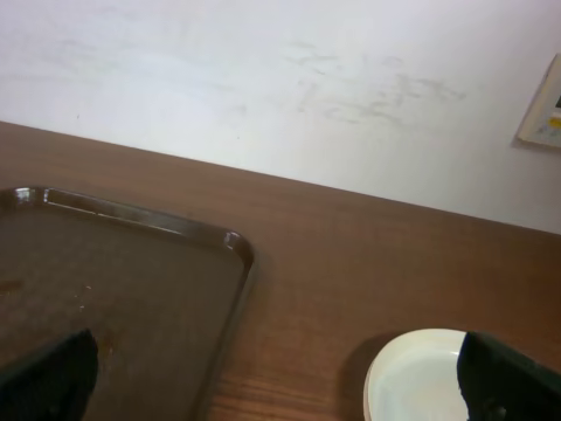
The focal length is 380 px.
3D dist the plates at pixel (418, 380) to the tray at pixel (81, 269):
0.318 metres
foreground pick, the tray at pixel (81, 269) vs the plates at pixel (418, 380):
the plates
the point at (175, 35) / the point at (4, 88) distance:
0.312 metres
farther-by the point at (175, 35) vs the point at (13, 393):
0.492 metres
